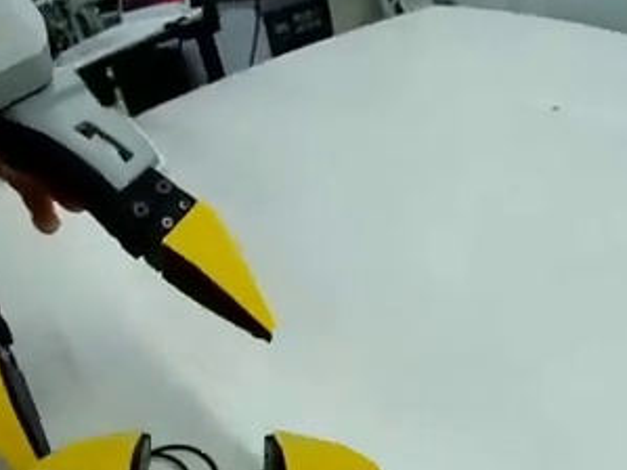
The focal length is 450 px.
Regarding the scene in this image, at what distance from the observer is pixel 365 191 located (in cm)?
33.2

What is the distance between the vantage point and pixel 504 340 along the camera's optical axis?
20.9 cm

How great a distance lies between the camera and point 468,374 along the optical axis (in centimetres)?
19.8

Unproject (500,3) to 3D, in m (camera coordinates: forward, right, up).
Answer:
(1.755, 0.936, 1.035)

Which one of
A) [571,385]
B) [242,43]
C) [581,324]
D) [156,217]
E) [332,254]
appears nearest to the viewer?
[156,217]

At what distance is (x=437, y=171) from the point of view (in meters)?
0.343

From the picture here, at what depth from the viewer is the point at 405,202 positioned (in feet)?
1.030

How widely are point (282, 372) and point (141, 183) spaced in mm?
121

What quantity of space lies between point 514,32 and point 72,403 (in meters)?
0.797

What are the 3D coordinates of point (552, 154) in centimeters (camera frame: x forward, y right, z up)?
(34.0, 21.0, 6.4)

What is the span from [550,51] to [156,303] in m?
0.640

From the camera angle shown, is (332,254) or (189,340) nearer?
(189,340)

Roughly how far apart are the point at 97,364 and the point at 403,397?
166mm

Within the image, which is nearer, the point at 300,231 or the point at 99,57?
the point at 300,231

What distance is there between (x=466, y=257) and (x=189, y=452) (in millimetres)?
188

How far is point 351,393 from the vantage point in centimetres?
19.9

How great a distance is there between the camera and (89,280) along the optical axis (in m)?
0.284

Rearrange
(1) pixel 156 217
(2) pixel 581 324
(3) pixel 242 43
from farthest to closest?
(3) pixel 242 43 → (2) pixel 581 324 → (1) pixel 156 217

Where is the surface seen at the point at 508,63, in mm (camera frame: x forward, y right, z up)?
(529, 274, 219)

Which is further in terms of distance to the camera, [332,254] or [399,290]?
[332,254]

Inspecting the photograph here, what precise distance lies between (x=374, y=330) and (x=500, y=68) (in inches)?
17.65

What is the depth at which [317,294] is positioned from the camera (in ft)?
0.830

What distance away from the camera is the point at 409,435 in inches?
7.00
